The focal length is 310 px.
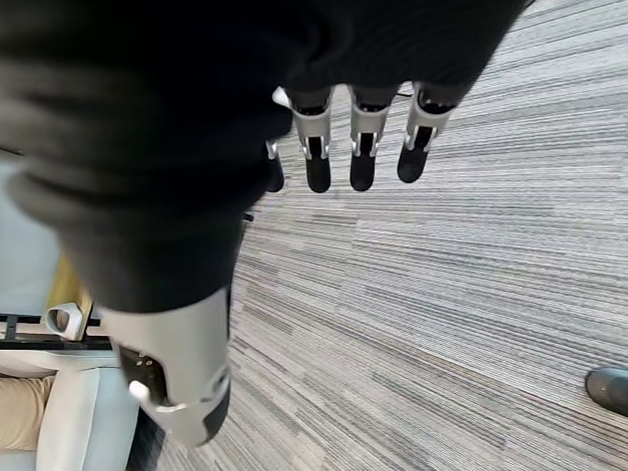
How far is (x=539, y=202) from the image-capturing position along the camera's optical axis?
0.587 metres

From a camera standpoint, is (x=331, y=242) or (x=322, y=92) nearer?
(x=322, y=92)

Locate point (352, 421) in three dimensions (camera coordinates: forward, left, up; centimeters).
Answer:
(70.9, -8.9, -43.1)

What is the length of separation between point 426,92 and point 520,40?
78.9 centimetres

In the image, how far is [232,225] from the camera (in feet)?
0.199

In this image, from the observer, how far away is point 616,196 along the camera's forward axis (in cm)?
51.5

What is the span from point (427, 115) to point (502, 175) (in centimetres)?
60.9

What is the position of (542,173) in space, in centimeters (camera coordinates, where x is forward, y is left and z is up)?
(59.6, -41.9, 11.2)

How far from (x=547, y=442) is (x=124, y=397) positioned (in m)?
1.330

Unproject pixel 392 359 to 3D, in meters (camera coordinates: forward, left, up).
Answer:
(0.687, -0.174, -0.275)

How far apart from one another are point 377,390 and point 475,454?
0.693 ft

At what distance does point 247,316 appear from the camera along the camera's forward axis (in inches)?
43.05

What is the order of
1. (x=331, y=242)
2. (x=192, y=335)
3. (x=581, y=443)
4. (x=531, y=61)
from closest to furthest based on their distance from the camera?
(x=192, y=335) → (x=581, y=443) → (x=531, y=61) → (x=331, y=242)

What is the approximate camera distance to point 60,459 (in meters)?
1.012

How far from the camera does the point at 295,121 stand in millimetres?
134

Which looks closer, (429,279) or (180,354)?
(180,354)

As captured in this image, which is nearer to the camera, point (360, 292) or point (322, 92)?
point (322, 92)

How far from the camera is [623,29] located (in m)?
0.566

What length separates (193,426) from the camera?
0.078 metres

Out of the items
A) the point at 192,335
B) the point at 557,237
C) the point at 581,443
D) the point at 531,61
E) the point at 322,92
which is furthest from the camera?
the point at 531,61

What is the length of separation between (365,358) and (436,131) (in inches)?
26.76

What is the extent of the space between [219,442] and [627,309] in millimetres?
1123

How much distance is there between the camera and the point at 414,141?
0.510 feet
